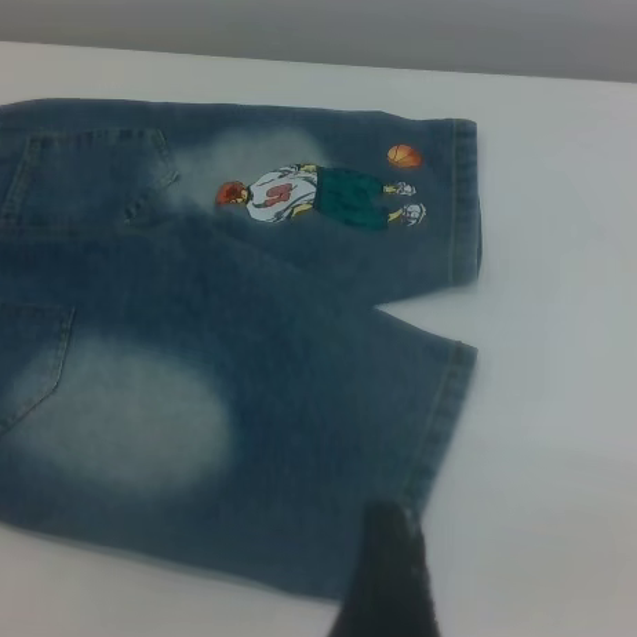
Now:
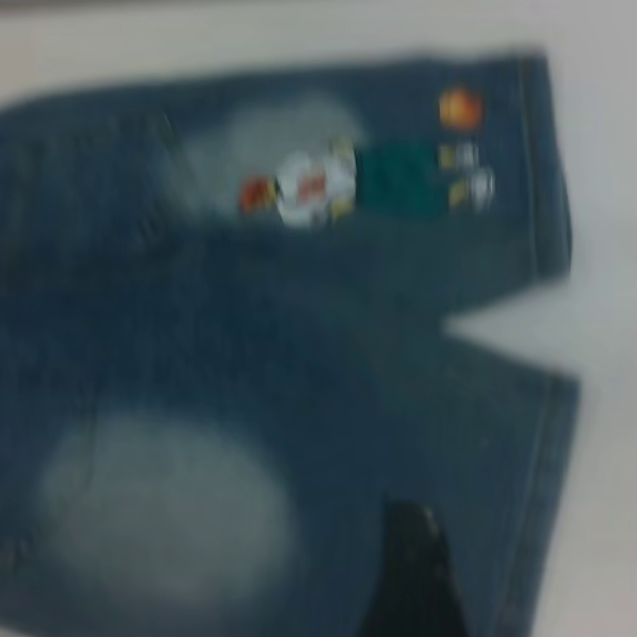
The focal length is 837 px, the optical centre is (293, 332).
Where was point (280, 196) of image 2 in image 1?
[251, 198]
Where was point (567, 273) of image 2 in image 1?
[475, 282]
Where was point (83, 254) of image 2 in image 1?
[73, 222]
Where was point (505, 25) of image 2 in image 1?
[447, 106]
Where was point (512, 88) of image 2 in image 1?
[447, 149]
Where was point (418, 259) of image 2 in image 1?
[359, 256]
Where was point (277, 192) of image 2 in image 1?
[249, 195]
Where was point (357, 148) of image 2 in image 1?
[320, 172]
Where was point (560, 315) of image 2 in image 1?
[467, 307]
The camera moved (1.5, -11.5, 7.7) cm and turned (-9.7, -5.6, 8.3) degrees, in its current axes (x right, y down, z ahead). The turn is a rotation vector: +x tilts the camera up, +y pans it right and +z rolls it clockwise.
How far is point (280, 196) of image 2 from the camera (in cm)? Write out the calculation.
In image 1: (251, 198)
Lens distortion: small
With the camera's turn undone = (251, 198) rotated by (9.7, 5.6, -8.3) degrees = (302, 50)
Disparity in y = 50 - 196 = -146 px
Pixels from centre = 50 - 332 = -282 px
Depth = (focal length * move down - pixels from centre * move ahead) / disparity = (837 * (-11.5) - (-282) * 7.7) / (-146) = (-9625.5 - (-2171.4)) / (-146) = -7454.1 / (-146) = 51.1 cm
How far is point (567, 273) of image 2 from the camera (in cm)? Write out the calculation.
In image 1: (475, 282)
Lens distortion: small
With the camera's turn undone = (475, 282) rotated by (9.7, 5.6, -8.3) degrees = (549, 100)
Disparity in y = 100 - 273 = -173 px
Pixels from centre = 100 - 332 = -232 px
Depth = (focal length * move down - pixels from centre * move ahead) / disparity = (837 * (-11.5) - (-232) * 7.7) / (-173) = (-9625.5 - (-1786.4)) / (-173) = -7839.1 / (-173) = 45.3 cm
